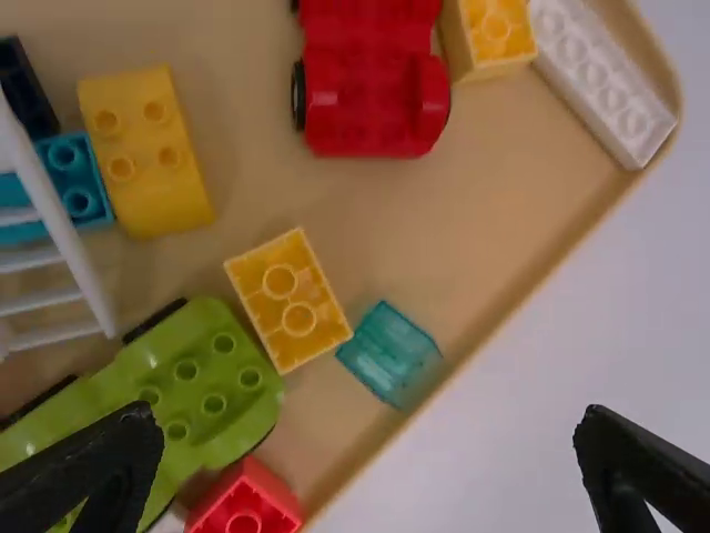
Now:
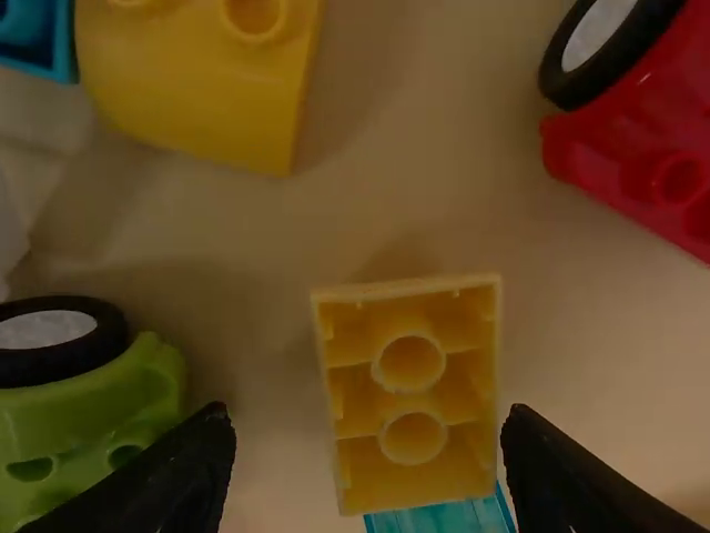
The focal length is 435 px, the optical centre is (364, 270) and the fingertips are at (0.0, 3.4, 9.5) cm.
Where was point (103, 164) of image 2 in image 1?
[135, 257]
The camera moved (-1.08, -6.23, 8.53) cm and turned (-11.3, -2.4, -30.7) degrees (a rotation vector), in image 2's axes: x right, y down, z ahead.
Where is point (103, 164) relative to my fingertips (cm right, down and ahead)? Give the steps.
Same point in image 1: (135, 257)
Lens distortion: small
Without the rotation = (135, 257) rotated by (11.3, 2.4, 30.7) degrees = (208, 59)
Disparity in x = 208 − 103 = 105 px
Pixels from centre = 208 − 364 = -156 px
Depth = (focal length × move right − pixels from centre × move ahead) / disparity = (435 × (-1.08) − (-156) × 8.53) / 105 = (-469.8 − (-1330.68)) / 105 = 860.88 / 105 = 8.2 cm
Right of the camera = (x − centre x) × depth / focal length = (103 − 364) × 8.2 / 435 = -4.9 cm
Down from the camera = (y − centre y) × depth / focal length = (164 − 270) × 8.2 / 435 = -2.0 cm
From the fingertips = (right, down, depth) − fingertips = (-4.9, -2.0, 8.2) − (0.0, 3.4, 9.5) = (-4.9, -5.4, -1.3) cm
Would closing now pinch that exact spot? no
